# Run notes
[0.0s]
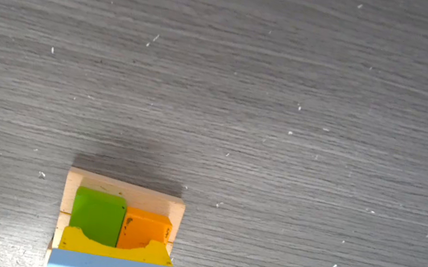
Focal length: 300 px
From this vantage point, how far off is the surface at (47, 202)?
About 0.171 m
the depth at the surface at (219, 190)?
About 0.205 m
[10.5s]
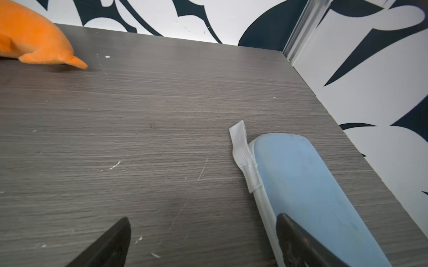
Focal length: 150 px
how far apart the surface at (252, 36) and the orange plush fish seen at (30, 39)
About 0.437 m
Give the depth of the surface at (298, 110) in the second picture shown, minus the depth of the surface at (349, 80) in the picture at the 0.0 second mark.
0.055 m
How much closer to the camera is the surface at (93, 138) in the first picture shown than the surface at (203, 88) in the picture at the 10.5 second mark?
0.089 m
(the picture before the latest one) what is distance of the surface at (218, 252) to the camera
About 0.210 m
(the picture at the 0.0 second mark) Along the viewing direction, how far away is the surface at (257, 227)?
About 0.216 m
